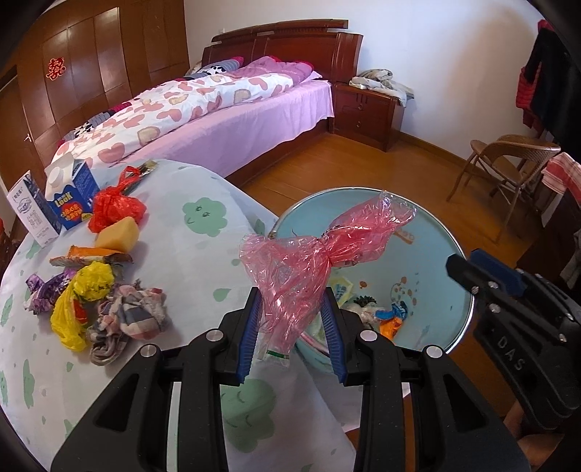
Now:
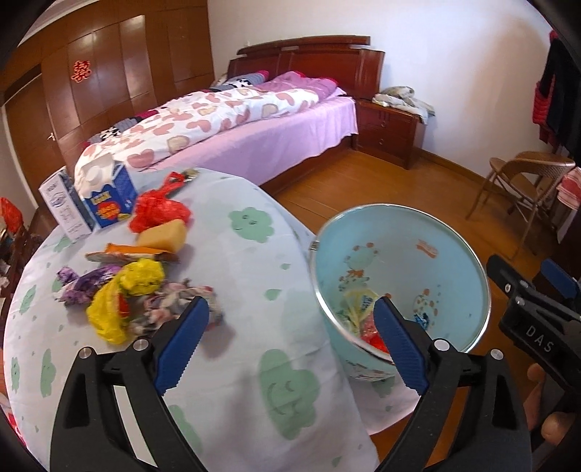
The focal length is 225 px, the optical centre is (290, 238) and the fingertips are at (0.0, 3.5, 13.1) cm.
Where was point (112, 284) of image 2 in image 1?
[67, 290]
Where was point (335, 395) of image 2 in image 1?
[297, 402]
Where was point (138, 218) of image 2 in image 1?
[96, 217]
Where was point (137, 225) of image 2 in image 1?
[95, 225]
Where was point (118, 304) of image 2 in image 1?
[74, 311]
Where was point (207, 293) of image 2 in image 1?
[153, 296]
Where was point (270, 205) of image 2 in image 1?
[227, 194]
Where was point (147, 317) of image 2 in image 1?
[98, 324]
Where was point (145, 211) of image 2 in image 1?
[102, 210]
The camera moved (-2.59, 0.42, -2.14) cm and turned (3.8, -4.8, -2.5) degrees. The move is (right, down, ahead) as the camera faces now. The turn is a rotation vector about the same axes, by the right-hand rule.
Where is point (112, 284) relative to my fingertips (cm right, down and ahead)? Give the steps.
Match in image 1: (67, 290)
Lens distortion: too large to triangulate
Depth ≈ 15.1 cm
Right of the camera ≈ -16.1 cm
Down from the camera ≈ 4.1 cm
Offset = (right, down, depth) - fingertips = (-16.1, 4.1, 15.1) - (0.0, 3.5, 13.1) = (-16.1, 0.6, 2.0) cm
Would closing now pinch that exact spot? no
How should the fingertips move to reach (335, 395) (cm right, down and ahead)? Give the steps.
Match in image 1: (297, 402)
Lens distortion: significant, but it mostly cancels in the depth
Corrected for the turn = (297, 402) rotated by (-3.8, 4.8, 2.5) degrees = (309, 428)
Disparity in y = 428 - 395 = 33 px
Pixels from centre = 428 - 238 = 190 px
Depth = (focal length * move down - pixels from centre * move ahead) / disparity = (225 * 0.42 - 190 * (-2.14)) / 33 = (94.5 - (-406.6)) / 33 = 501.1 / 33 = 15.2 cm
Right of the camera ≈ 3.8 cm
Down from the camera ≈ 13.2 cm
Offset = (right, down, depth) - fingertips = (3.8, 13.2, 15.2) - (0.0, 3.5, 13.1) = (3.8, 9.7, 2.1) cm
Would closing now pinch that exact spot? no
